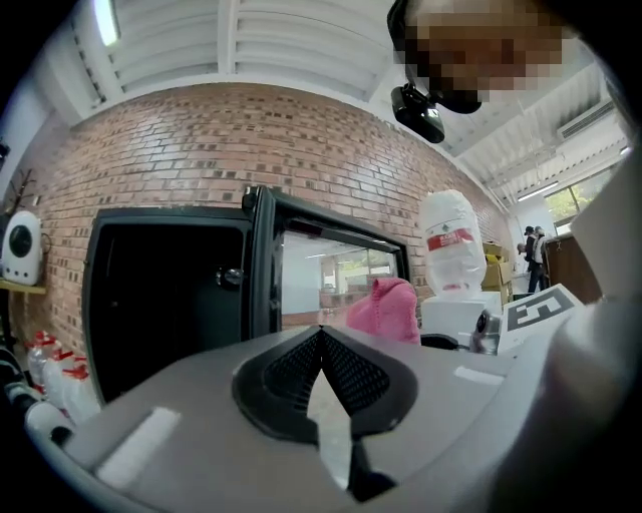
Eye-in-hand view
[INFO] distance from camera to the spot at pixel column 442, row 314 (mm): 479
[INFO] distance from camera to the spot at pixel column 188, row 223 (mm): 183
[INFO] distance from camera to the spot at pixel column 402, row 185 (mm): 953
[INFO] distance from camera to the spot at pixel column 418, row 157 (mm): 1179
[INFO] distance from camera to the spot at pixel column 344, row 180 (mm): 777
